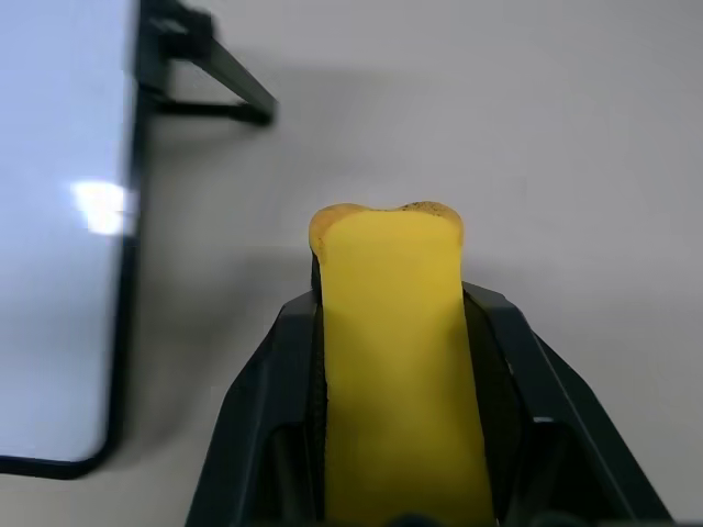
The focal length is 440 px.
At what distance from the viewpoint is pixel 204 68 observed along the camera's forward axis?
11.8 cm

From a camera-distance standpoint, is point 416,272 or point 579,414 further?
point 416,272

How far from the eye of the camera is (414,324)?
0.274 ft

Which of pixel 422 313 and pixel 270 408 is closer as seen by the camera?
pixel 270 408

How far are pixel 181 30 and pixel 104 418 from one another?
0.10 metres

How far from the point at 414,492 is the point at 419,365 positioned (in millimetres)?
21

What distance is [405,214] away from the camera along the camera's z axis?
3.67 inches

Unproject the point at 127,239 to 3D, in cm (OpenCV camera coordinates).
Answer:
(-5.3, -0.6, 10.4)

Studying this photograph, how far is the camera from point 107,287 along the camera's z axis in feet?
0.34

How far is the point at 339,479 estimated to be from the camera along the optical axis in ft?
0.23

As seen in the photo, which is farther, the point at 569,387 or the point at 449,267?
the point at 449,267

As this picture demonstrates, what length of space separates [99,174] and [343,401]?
0.266 ft

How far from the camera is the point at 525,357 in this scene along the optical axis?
0.224ft

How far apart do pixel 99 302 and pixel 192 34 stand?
0.235ft

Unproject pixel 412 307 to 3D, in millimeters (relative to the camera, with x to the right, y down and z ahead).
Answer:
(13, 9, 85)

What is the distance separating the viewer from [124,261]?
0.10m

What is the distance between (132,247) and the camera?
105 millimetres

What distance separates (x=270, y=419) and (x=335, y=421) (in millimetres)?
18

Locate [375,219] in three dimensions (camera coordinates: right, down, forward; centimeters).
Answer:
(0.6, -0.9, 9.3)

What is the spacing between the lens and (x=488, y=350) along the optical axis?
7.5cm
